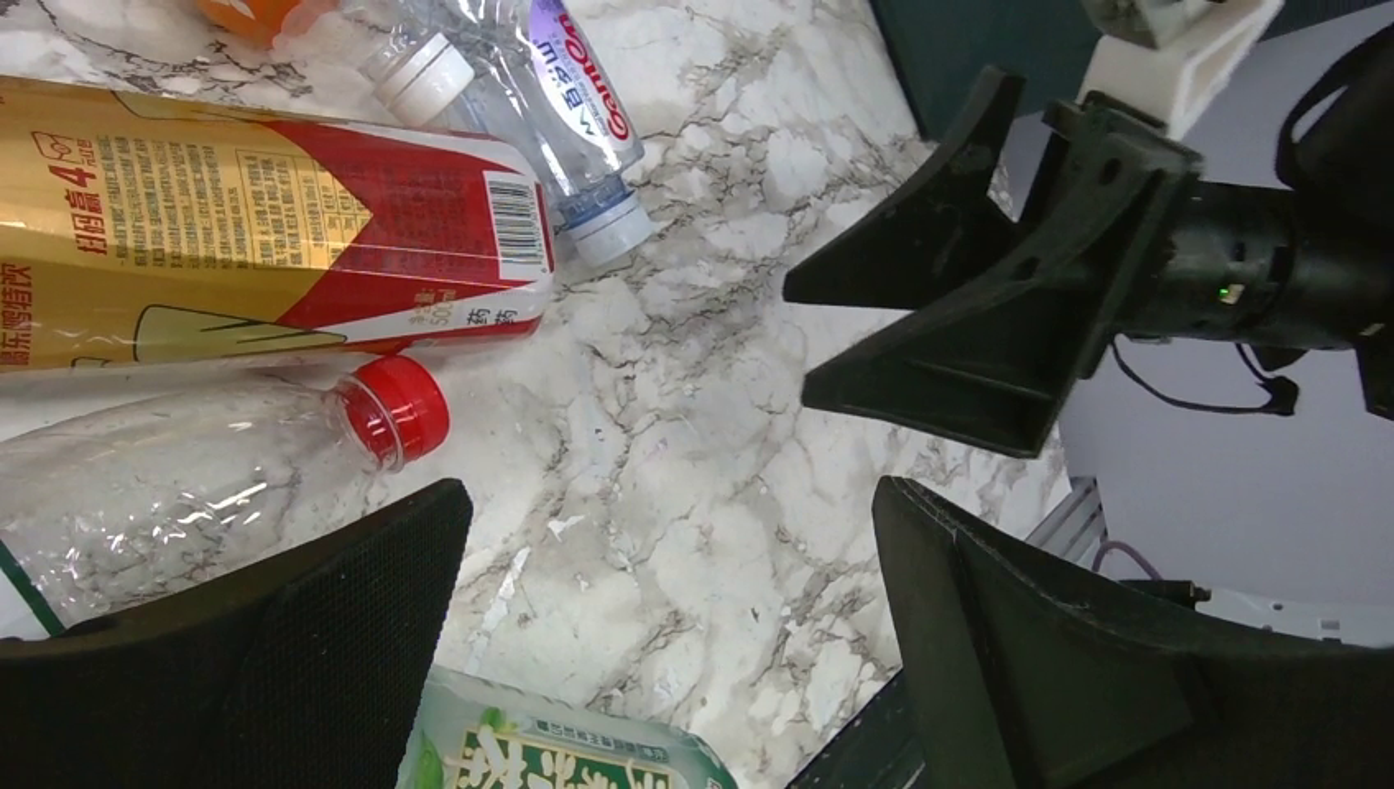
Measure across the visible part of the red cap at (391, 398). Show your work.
Real span ≈ 3.1 cm
Endpoints: (373, 361), (421, 456)
Span in pixels = √((421 - 373)² + (456 - 361)²) = 106 px
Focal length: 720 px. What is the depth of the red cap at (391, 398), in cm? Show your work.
Distance = focal length × real span / span in pixels = 720 × 3.1 / 106 = 21.1 cm
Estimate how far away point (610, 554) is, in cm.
31.0
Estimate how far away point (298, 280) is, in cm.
17.3
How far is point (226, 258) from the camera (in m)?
0.161
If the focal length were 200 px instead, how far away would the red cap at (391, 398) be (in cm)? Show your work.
Distance = focal length × real span / span in pixels = 200 × 3.1 / 106 = 5.8 cm
